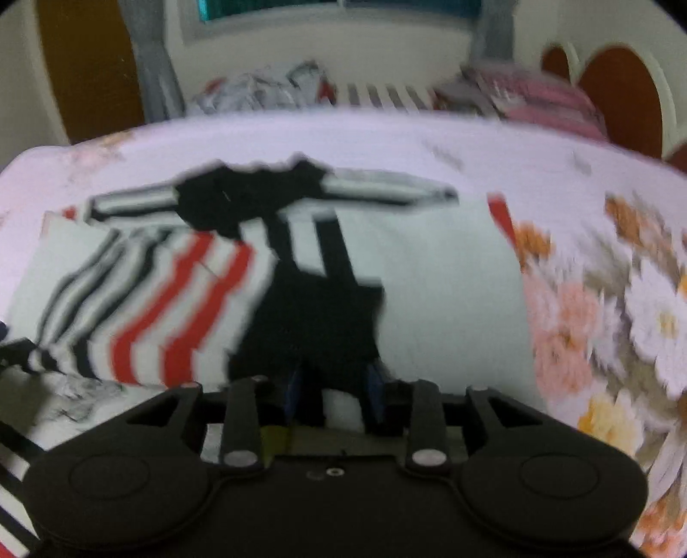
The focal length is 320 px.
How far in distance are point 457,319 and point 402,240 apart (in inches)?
2.92

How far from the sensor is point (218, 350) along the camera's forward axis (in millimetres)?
169

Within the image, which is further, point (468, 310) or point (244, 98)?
point (244, 98)

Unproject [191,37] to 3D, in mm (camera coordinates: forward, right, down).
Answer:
(1219, -837, -1435)

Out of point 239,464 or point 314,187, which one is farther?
point 314,187

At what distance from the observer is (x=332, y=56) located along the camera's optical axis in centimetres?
137.0

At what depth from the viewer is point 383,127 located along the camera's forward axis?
372 millimetres

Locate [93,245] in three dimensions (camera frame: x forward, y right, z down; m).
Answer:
(0.233, -0.233, -0.043)

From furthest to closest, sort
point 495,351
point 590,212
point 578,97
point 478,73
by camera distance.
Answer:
point 478,73
point 578,97
point 590,212
point 495,351

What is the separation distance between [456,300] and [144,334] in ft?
0.648

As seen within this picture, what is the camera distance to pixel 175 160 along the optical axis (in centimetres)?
33.9

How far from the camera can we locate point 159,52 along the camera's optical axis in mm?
1189

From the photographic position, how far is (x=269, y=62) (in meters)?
1.387

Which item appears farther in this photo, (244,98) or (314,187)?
(244,98)

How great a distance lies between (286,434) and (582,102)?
4.011 feet

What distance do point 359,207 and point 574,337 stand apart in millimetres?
195

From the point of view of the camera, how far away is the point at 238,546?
3.4 centimetres

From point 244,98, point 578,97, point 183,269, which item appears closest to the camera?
point 183,269

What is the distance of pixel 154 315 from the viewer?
0.592 ft

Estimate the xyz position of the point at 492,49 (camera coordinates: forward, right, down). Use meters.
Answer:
(1.199, 0.820, -1.307)

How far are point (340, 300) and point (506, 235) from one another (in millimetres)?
141

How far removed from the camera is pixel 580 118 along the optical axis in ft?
2.221

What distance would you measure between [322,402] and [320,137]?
1.029ft
